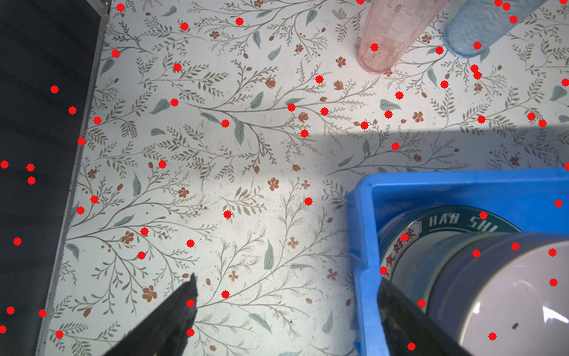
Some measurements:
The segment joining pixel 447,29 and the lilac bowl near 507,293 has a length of 352 mm.
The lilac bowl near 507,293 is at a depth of 168 mm.
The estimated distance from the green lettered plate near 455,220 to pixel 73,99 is 589 mm.
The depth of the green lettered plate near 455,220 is 225 mm.
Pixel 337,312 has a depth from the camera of 250 mm.
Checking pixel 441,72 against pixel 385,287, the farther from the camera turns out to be pixel 441,72.
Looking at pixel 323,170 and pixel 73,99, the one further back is pixel 73,99.
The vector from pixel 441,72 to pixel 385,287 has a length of 362 mm.
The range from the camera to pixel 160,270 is 263 mm.
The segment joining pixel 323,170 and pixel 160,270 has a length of 253 mm.
